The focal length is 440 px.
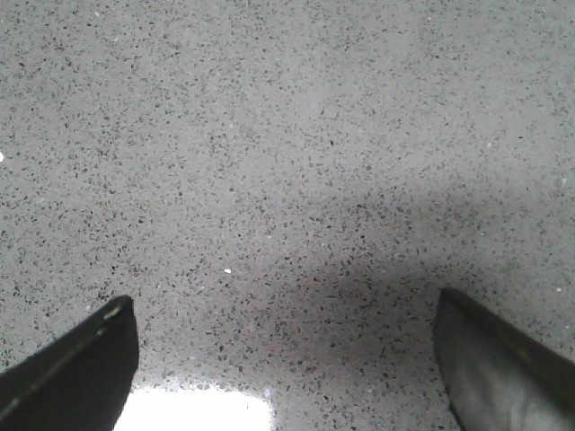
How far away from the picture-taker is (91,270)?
25.3 cm

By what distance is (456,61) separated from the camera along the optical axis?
284mm

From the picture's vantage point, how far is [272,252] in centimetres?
25.4

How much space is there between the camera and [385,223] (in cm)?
25.7

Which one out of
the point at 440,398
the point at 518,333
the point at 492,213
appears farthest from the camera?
the point at 492,213

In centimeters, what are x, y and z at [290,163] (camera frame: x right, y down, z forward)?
(0.4, -2.5, 26.7)

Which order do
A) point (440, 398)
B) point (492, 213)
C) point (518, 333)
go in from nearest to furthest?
point (518, 333) → point (440, 398) → point (492, 213)

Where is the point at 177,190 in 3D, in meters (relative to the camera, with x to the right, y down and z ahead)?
(-0.064, -0.008, 0.264)

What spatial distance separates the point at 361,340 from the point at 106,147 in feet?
0.618

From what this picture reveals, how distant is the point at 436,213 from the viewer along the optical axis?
259 mm

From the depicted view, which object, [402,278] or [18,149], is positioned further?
[18,149]

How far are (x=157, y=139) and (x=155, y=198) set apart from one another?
0.038 meters

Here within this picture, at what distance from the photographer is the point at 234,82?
0.926 ft

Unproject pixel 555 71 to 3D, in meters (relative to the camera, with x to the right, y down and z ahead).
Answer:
(0.171, -0.084, 0.281)

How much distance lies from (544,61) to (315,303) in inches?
8.31

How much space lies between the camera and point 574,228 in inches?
10.04

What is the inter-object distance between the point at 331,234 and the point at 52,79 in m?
0.203

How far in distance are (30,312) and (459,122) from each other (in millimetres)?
273

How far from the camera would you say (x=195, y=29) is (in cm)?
29.3

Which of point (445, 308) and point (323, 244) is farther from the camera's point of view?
point (323, 244)

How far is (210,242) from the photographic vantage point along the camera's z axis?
0.839 feet

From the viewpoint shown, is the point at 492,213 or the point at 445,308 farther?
the point at 492,213

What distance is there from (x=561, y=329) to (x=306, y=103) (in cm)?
19.2
